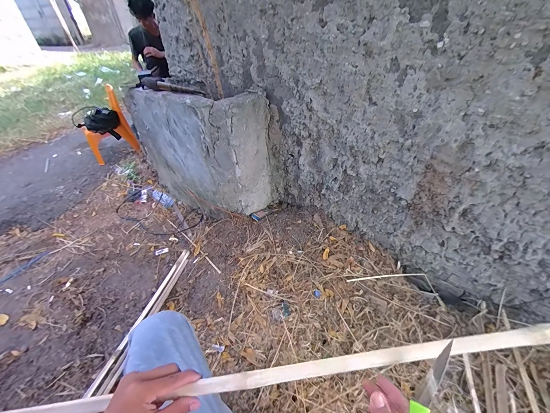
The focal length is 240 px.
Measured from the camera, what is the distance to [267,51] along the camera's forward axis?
2.868ft

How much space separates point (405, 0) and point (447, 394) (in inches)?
40.89

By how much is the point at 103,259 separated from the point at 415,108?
139.0cm

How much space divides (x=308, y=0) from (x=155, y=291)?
1160mm

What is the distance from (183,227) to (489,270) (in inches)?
49.80

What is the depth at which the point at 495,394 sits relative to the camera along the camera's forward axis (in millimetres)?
654

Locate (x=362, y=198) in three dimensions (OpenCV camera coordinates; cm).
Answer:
(35.1, -3.2, 95.5)

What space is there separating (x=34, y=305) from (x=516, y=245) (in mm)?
1744

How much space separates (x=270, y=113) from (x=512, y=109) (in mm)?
738

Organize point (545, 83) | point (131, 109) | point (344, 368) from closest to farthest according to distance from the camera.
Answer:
point (344, 368) < point (545, 83) < point (131, 109)

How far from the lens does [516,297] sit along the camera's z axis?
2.606 feet

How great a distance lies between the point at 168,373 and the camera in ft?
1.094

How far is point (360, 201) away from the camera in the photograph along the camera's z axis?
0.970 m

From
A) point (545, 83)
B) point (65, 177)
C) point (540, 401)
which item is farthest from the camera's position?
point (65, 177)

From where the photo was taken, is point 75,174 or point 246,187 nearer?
point 246,187

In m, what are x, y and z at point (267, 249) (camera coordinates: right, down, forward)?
(-0.033, 0.187, 1.038)

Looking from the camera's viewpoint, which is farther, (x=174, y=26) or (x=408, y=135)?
(x=174, y=26)

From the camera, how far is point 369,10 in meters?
0.632

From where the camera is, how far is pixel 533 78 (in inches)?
20.62

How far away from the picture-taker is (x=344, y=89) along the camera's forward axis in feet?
2.528

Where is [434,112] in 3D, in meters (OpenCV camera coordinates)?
(0.441, -0.260, 0.663)

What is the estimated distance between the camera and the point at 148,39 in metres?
2.158

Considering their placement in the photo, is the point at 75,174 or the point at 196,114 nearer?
the point at 196,114
